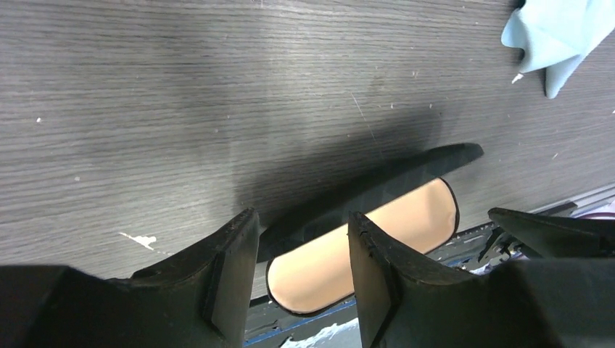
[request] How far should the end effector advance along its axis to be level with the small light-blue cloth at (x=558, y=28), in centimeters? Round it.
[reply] 11 cm
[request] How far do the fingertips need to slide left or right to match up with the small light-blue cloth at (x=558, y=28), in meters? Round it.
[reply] 0.16 m to the right
